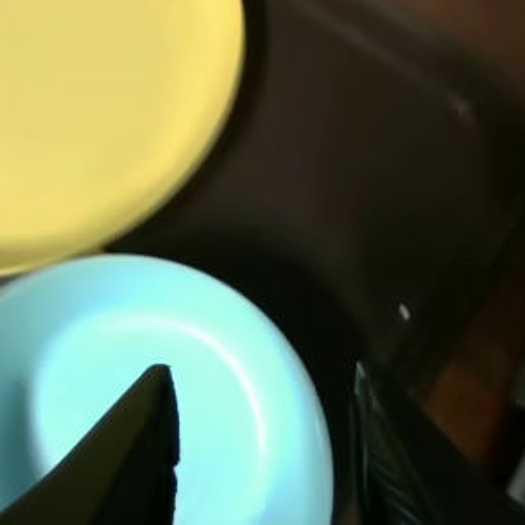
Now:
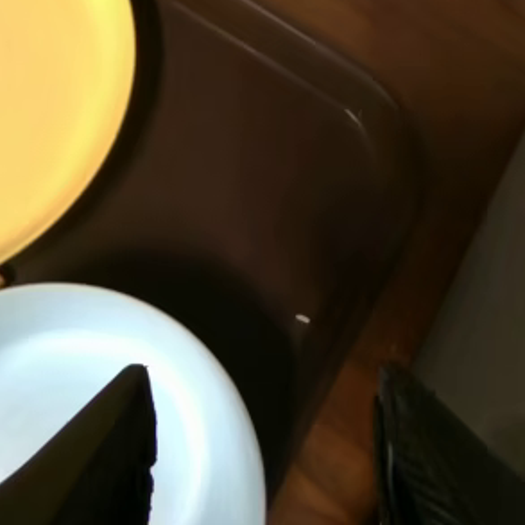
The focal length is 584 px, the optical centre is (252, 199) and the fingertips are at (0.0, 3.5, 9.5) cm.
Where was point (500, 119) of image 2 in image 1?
out of view
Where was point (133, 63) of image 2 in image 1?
[241, 51]
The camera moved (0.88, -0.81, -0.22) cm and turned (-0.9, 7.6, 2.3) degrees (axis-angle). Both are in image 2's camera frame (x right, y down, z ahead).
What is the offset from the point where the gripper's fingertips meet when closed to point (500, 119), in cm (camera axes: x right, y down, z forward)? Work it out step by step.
Same point in image 1: out of view, so can't triangulate
Estimated depth ≈ 25.7 cm
Right of the camera = (x − centre x) × depth / focal length = (500 − 252) × 25.7 / 584 = 10.9 cm
Down from the camera = (y − centre y) × depth / focal length = (119 − 199) × 25.7 / 584 = -3.5 cm
From the fingertips = (right, down, depth) − fingertips = (10.9, -3.5, 25.7) − (0.0, 3.5, 9.5) = (10.9, -7.0, 16.2) cm
Between the fingers? no
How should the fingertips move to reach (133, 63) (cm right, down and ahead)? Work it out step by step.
Same point in image 1: (241, 51)
Lens distortion: small
Without the rotation = (241, 51) rotated by (0.9, -7.6, -2.3) degrees = (156, 41)
Disparity in x = 156 − 133 = 23 px
Pixels from centre = 156 − 252 = -96 px
Depth = (focal length × move right − pixels from centre × move ahead) / disparity = (584 × 0.88 − (-96) × (-0.22)) / 23 = (513.92 − 21.12) / 23 = 492.8 / 23 = 21.4 cm
Right of the camera = (x − centre x) × depth / focal length = (133 − 252) × 21.4 / 584 = -4.4 cm
Down from the camera = (y − centre y) × depth / focal length = (63 − 199) × 21.4 / 584 = -5.0 cm
From the fingertips = (right, down, depth) − fingertips = (-4.4, -5.0, 21.4) − (0.0, 3.5, 9.5) = (-4.4, -8.5, 11.9) cm
Between the fingers? no
